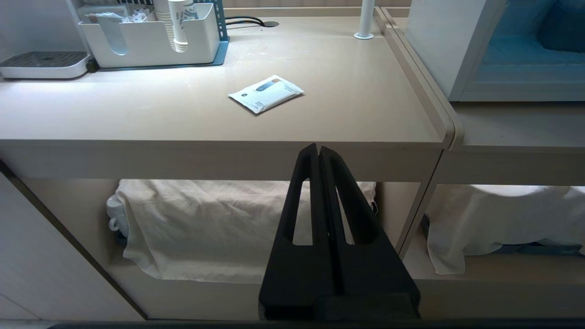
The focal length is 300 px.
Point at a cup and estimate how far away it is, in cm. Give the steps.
Location: (179, 15)
Edges: (172, 22), (197, 18)
Size in pixels = √((197 − 172)² + (22 − 18)²) = 25 px
Actual size ≈ 5.6 cm
Depth = focal length × actual size ÷ size in pixels = 300 × 5.6 ÷ 25 = 67.2 cm
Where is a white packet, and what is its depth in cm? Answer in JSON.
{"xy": [261, 96], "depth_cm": 59.6}
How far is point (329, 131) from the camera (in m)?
0.515
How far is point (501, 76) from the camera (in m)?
0.546
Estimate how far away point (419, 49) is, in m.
0.692
